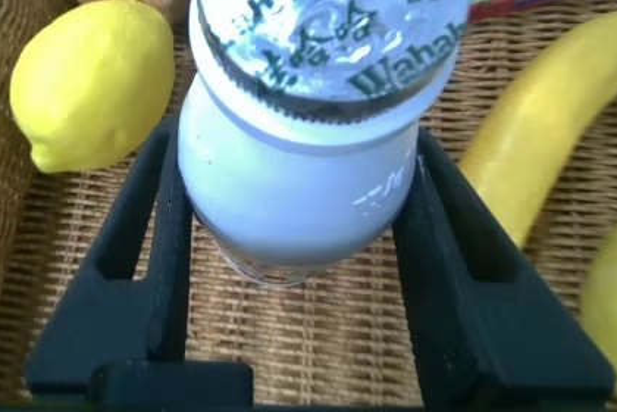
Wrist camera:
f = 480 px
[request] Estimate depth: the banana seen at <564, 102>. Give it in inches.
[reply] Maybe 7.7 in.
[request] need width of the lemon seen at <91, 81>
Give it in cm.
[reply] Approximately 7.0 cm.
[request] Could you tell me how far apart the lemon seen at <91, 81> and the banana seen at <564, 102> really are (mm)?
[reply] 193 mm
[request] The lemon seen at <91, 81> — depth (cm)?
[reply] 19.3 cm or so.
